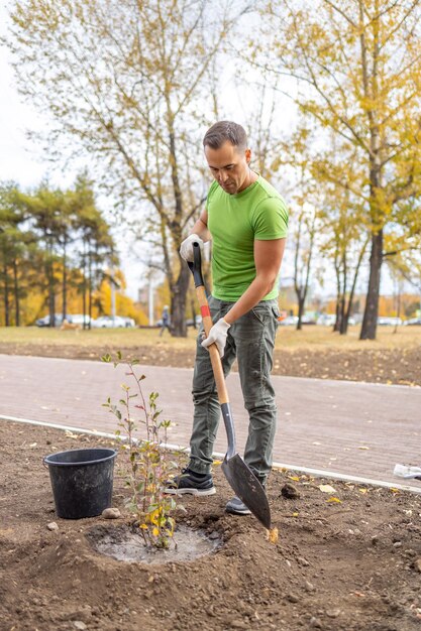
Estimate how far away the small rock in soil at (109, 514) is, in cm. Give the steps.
Edge pixels: (101, 513), (120, 513)
Physical span ≈ 10.3 cm
Span in pixels = 120 - 101 = 19 px
Focal length ≈ 680 px
Depth = focal length × physical span / span in pixels = 680 × 10.3 / 19 = 368.6 cm
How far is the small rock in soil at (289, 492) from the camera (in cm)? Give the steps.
Edge pixels: (280, 493), (299, 493)
Physical span ≈ 11.8 cm
Span in pixels = 299 - 280 = 19 px
Depth = focal length × physical span / span in pixels = 680 × 11.8 / 19 = 422.3 cm
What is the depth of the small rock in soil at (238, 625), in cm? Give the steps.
Edge pixels: (228, 627), (249, 627)
Physical span ≈ 8.0 cm
Span in pixels = 249 - 228 = 21 px
Depth = focal length × physical span / span in pixels = 680 × 8.0 / 21 = 259.0 cm
